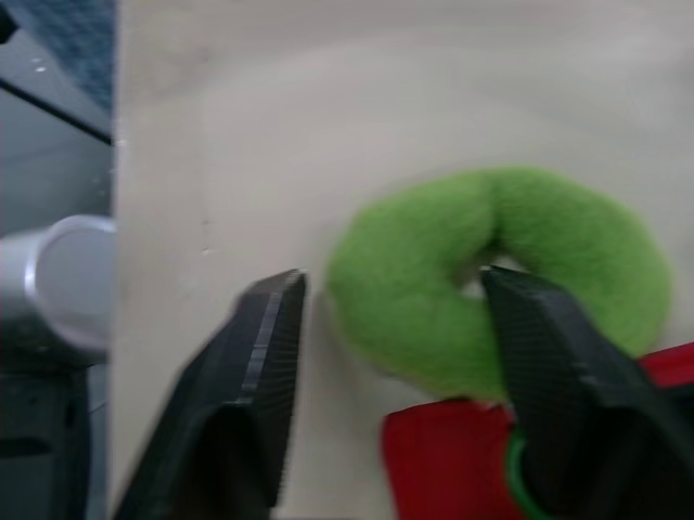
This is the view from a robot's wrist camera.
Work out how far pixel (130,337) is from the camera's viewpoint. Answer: About 4 in.
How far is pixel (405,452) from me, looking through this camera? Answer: About 4 in.
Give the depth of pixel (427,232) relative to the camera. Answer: About 4 in.
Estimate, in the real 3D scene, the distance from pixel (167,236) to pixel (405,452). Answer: About 3 in.
